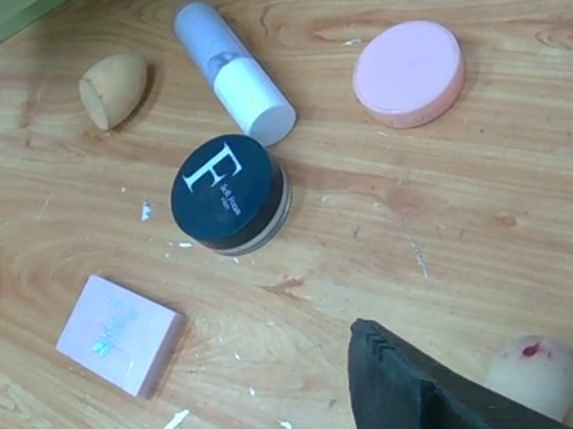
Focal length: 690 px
From the image, the width of the pink round disc is estimated at 5.3cm.
Looking through the camera, the pink round disc is about 34.7cm away.
Taking depth into account, the white tube @ (250,98) and the pink round disc @ (412,66) are 8.7cm apart.
From where the picture was taken, the white tube @ (250,98) is about 38.2cm away.
